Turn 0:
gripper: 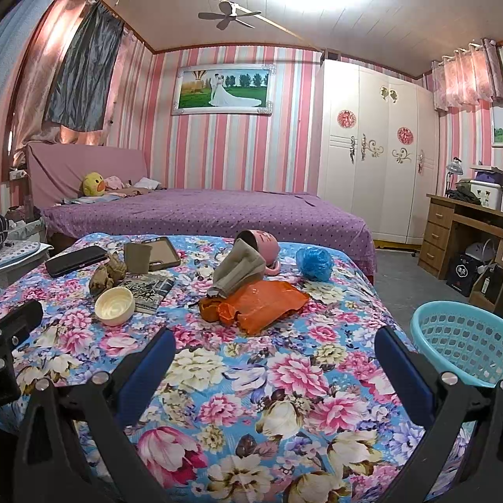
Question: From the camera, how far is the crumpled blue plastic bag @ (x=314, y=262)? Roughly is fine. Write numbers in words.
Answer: Forty centimetres.

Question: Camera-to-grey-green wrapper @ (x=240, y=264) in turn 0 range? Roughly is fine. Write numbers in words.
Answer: Thirty-two centimetres.

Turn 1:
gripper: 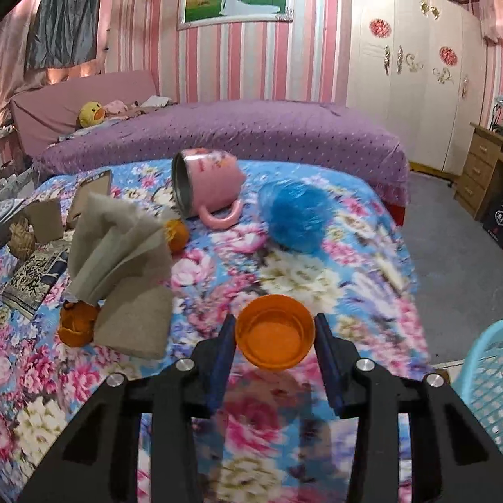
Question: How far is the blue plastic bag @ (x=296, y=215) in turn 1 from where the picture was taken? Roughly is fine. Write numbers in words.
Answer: Nineteen centimetres.

